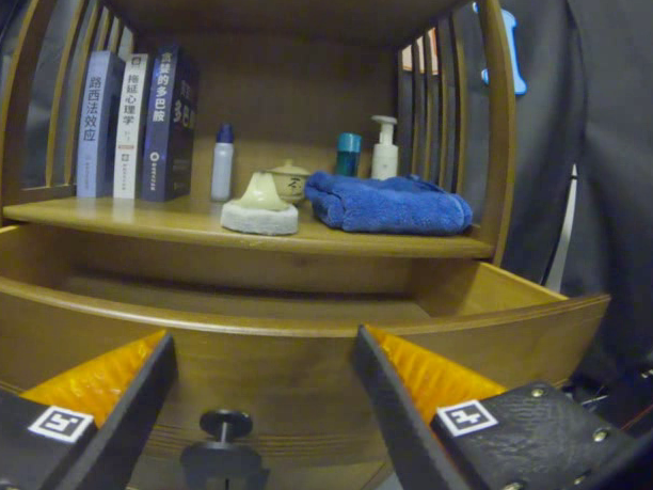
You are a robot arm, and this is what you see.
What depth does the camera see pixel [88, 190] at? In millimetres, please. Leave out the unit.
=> 412
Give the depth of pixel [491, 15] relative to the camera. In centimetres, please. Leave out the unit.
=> 29.8
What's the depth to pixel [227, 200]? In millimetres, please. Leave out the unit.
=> 550
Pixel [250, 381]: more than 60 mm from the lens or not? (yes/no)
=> yes
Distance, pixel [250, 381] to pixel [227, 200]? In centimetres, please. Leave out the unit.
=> 44.6
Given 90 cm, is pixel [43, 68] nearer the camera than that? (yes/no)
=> yes
